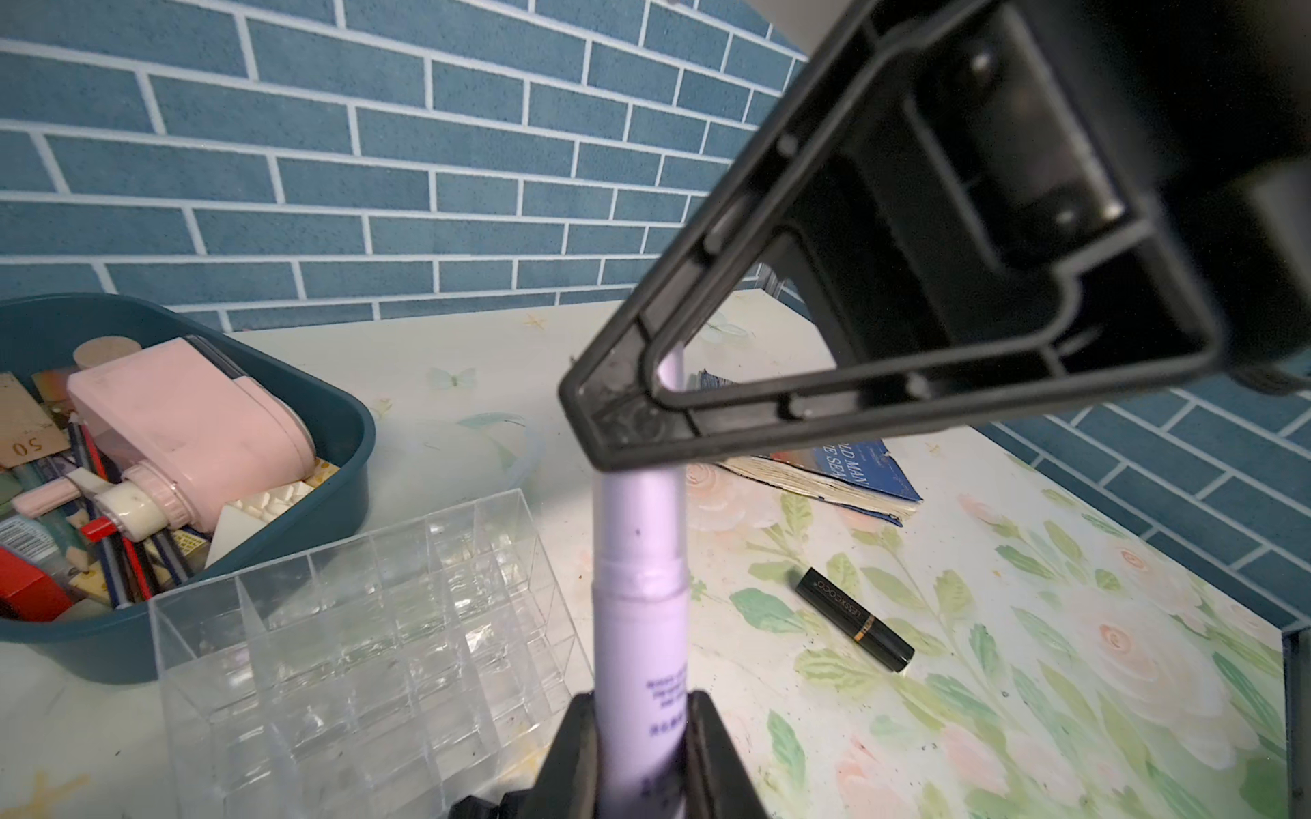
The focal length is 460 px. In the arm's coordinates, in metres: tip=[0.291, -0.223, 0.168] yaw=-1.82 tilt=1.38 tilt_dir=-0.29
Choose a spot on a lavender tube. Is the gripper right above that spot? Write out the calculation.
Lavender tube: at (653, 684)
Spot straight below the gripper: below the image
Gap right in the image ≈ -0.005 m
Gap up in the image ≈ -0.012 m (measured parallel to the ground, though from here the point appears above the landing spot)
Image right, in the arm's axes = (cos(yaw), sin(yaw)) = (cos(-1.82), sin(-1.82)) = (-0.247, -0.969)
Image up, in the arm's axes = (-sin(yaw), cos(yaw)) = (0.969, -0.247)
Move = gap right · image right + gap up · image up = -0.005 · (-0.247, -0.969) + (-0.012) · (0.969, -0.247) = (-0.010, 0.008) m
New position = tip + move = (0.291, -0.223) + (-0.010, 0.008) = (0.281, -0.215) m
Length of the move = √((-0.010)² + 0.008²) = 0.013 m
Lined up (within 0.02 m)? 0.013 < 0.02, so yes
